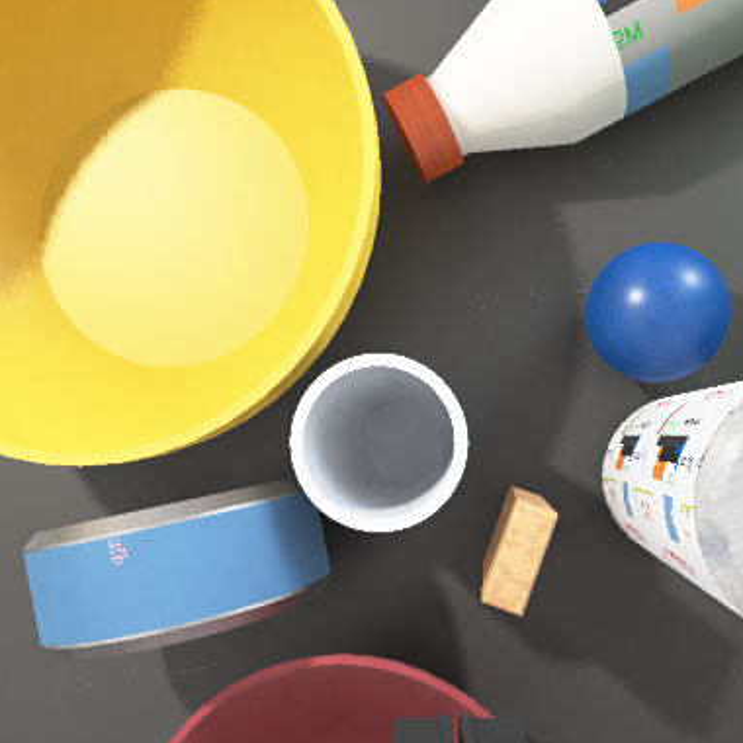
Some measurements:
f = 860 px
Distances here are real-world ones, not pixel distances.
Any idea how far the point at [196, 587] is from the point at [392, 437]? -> about 9.6 cm
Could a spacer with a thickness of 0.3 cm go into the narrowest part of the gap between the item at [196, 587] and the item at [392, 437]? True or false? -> true
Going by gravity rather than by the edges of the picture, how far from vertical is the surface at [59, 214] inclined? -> about 90 deg
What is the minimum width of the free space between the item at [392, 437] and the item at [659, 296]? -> about 4.7 cm
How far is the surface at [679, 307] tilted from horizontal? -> about 8 deg
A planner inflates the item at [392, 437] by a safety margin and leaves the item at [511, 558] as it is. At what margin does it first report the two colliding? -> about 1.6 cm
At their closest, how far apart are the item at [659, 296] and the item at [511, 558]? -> about 4.6 cm
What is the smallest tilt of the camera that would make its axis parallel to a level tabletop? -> about 81 deg
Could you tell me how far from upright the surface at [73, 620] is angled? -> about 67 deg
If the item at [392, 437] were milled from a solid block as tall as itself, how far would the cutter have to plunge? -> about 6.9 cm
